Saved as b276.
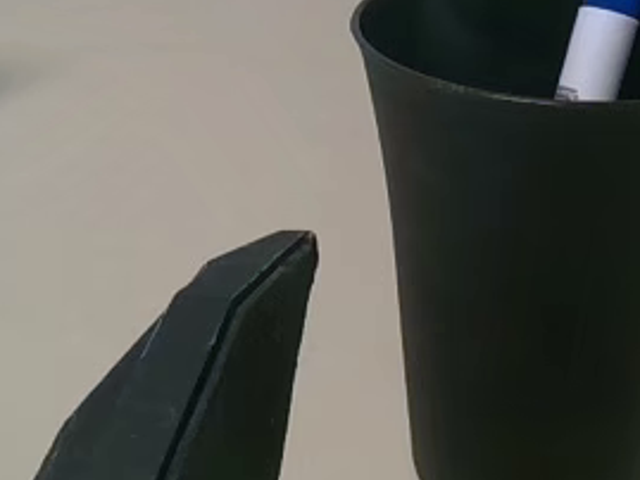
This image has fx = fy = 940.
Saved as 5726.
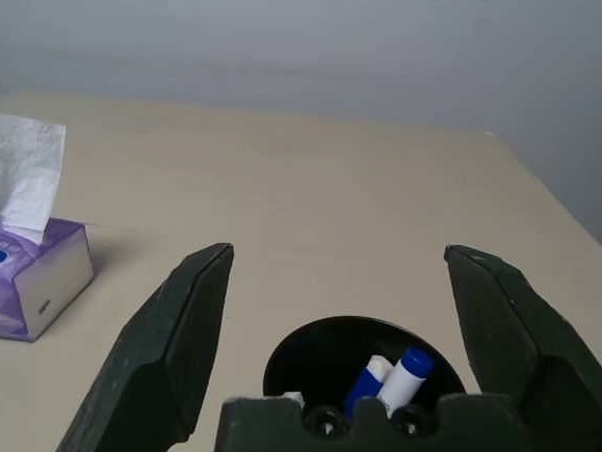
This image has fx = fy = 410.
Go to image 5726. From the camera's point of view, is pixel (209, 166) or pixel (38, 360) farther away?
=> Pixel (209, 166).
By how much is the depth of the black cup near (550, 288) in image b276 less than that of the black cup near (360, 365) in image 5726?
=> 3.5 cm.
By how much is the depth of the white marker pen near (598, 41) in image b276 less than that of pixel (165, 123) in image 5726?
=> 70.3 cm.
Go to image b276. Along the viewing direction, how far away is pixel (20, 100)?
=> 44.9 cm.
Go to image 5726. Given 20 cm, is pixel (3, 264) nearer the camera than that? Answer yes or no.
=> No.
